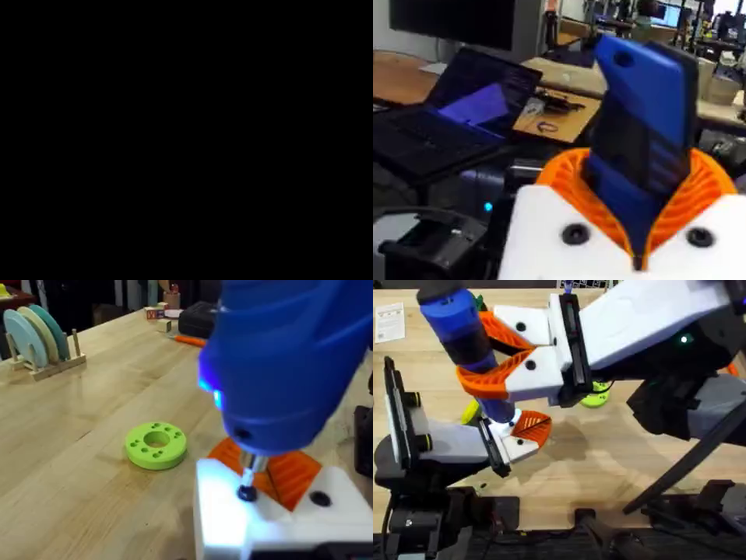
Need depth of the spot at pixel (373, 230) from the camera. Roughly is fine. Spell it out.

thirty-seven centimetres

What's the 3D distance the spot at pixel (373, 230) to the spot at pixel (385, 268)? Roughly is fine. Spell it out.

four centimetres

camera to the spot at pixel (599, 23) distance pls
Roughly is fine. Spell it out.

three hundred sixty-six centimetres

What depth does the camera see the spot at pixel (385, 268) at? Roughly is fine. Spell it out.

thirty-five centimetres

what depth is the spot at pixel (434, 219) at
Roughly is fine. Spell it out.

thirty-nine centimetres

What's the depth to the spot at pixel (496, 255)? Roughly is fine. Spell it out.

thirty-four centimetres

Check if the spot at pixel (617, 12) is closer to camera than the spot at pixel (403, 85). (Y/N)

N

